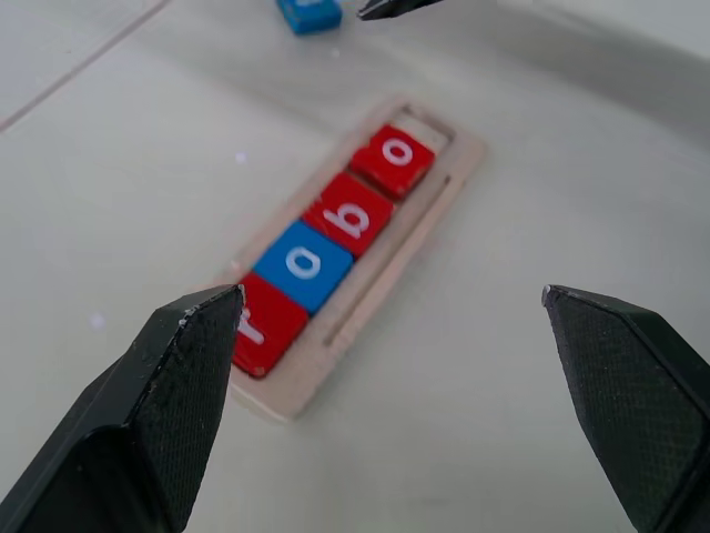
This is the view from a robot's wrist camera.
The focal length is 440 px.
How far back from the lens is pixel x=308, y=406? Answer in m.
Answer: Approx. 0.163 m.
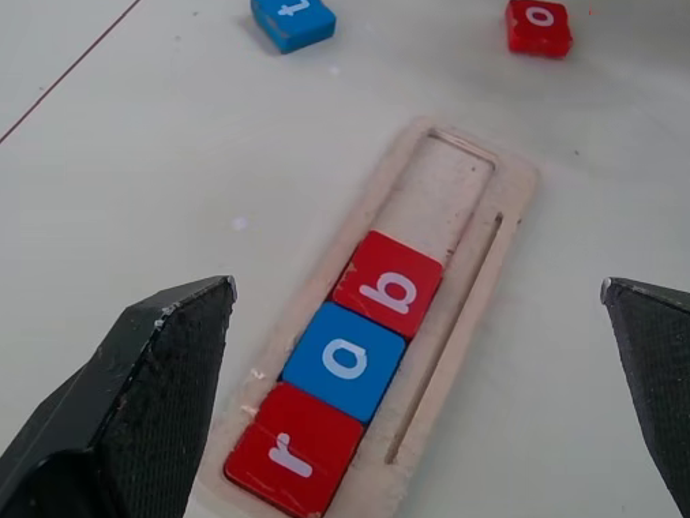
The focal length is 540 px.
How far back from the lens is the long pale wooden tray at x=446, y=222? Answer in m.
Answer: Approx. 0.206 m.
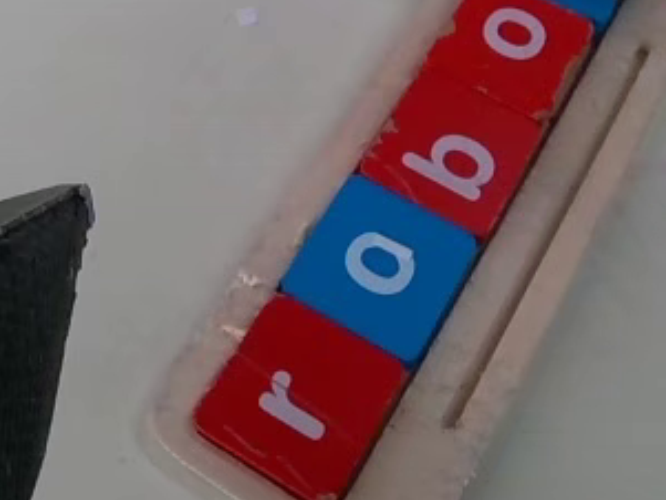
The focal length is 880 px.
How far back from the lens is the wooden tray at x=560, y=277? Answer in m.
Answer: Approx. 0.186 m.
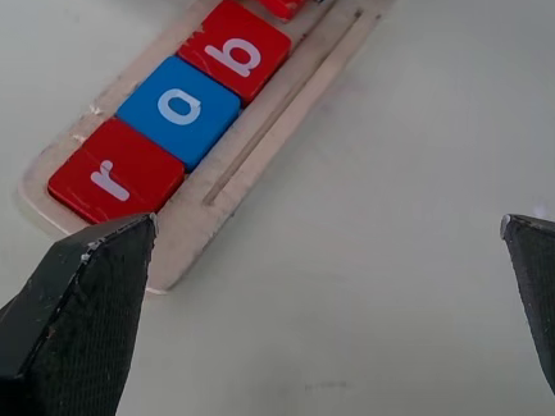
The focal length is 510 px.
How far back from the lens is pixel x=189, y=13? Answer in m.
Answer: Approx. 0.186 m.
